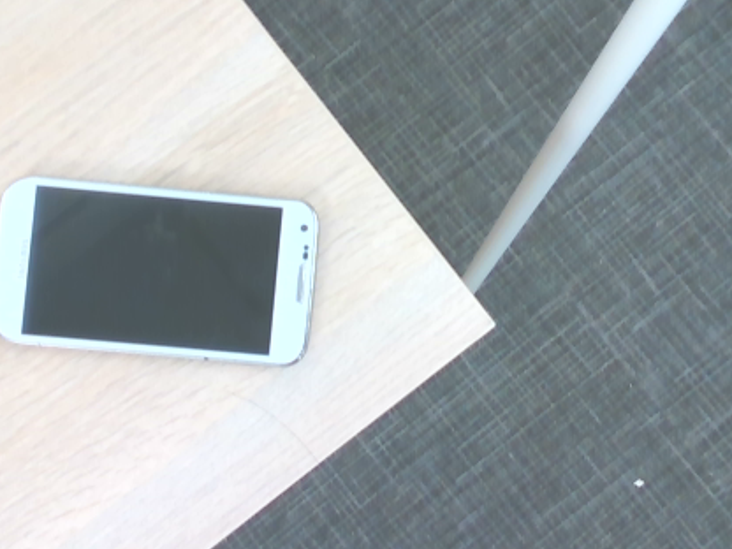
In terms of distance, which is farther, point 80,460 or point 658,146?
point 658,146

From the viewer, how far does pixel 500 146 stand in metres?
1.191

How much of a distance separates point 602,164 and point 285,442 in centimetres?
79.8

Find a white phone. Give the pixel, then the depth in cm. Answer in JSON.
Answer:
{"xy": [153, 268], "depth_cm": 43.5}

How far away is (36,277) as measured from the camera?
435 mm

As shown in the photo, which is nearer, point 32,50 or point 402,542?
point 32,50

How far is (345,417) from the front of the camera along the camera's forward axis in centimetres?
44.4

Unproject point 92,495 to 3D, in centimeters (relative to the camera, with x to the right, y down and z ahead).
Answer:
(-11.3, 9.1, 44.3)

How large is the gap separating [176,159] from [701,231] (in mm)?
844

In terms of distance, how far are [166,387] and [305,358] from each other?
0.059m

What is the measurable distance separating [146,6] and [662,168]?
831 millimetres

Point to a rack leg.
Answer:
(616, 57)

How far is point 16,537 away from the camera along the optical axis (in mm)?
442

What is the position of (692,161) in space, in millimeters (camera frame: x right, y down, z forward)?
(354, -124, 1164)

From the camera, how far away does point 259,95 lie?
44.4 centimetres

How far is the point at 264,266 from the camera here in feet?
1.429

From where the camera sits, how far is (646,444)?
1.155 m

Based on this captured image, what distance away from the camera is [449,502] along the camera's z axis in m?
1.151
